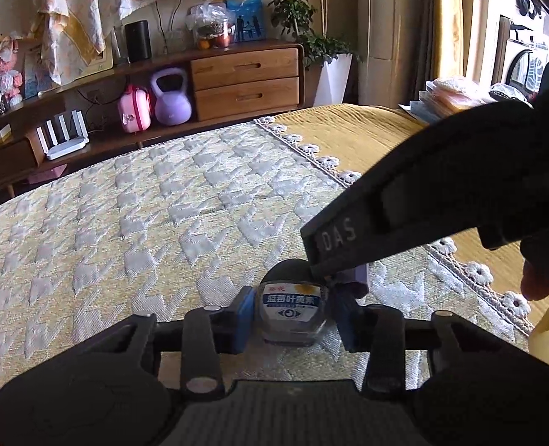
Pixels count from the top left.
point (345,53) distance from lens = 54.9 inches
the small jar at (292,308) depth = 5.7 inches
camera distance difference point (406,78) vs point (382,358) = 53.3 inches
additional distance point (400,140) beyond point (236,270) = 5.8 inches
